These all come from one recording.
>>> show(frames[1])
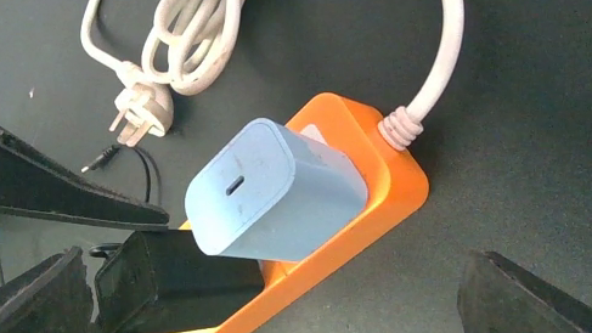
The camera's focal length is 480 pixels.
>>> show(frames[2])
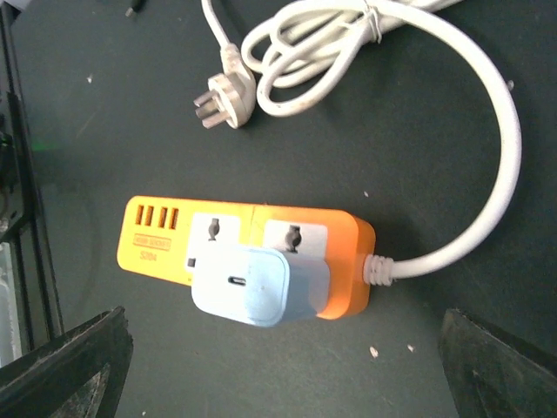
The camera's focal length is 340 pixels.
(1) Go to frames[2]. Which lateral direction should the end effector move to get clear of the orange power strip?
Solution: right
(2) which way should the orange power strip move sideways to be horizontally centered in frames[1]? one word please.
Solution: left
